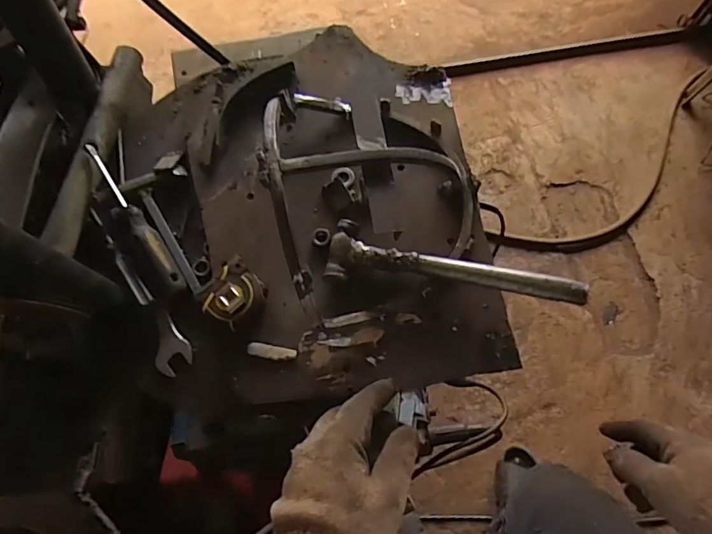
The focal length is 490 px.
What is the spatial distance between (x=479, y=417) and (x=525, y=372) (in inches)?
6.52

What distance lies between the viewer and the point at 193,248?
532 millimetres

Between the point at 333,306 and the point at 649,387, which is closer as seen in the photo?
the point at 333,306

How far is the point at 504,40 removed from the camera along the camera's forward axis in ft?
4.950

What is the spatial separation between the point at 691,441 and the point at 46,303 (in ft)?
1.809

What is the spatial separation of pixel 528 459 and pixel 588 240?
62.0 centimetres

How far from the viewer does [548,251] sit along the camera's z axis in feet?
4.456

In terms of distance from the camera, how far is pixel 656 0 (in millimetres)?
1490

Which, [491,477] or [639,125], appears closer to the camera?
[491,477]

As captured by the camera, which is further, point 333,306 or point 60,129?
point 60,129

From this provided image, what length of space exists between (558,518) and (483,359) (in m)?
0.263

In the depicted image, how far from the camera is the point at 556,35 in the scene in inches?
60.61

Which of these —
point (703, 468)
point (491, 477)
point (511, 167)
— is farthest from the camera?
point (511, 167)

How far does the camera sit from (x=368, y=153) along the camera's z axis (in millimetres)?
420

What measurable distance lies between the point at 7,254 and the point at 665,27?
1803 mm

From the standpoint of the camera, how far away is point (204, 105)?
22.07 inches

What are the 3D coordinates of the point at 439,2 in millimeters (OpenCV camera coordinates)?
(274, -870, 1613)

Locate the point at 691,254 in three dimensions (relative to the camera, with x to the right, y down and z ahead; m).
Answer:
(0.905, -0.034, 1.320)

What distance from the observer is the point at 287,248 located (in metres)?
0.399

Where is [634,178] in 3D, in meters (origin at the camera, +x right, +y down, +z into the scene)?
(0.784, -0.249, 1.378)

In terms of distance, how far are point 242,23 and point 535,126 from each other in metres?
0.919

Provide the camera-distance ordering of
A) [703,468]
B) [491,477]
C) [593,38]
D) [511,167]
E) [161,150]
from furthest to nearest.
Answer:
[593,38] → [511,167] → [491,477] → [161,150] → [703,468]

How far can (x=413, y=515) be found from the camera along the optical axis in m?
1.130
